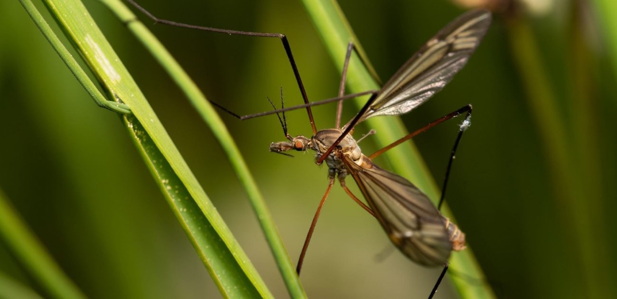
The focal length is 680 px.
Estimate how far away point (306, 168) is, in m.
0.087
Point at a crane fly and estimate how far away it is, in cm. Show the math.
Pixel: (386, 184)
Edges: (299, 271), (460, 16)
Size in pixels = √((460 − 299)² + (271 − 16)²) = 302 px
Real size ≈ 2.8 cm
Distance from the camera = focal length × real size ÷ size in pixels = 680 × 2.8 ÷ 302 = 6.3 cm
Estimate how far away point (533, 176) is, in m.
0.080
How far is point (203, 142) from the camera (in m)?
0.085
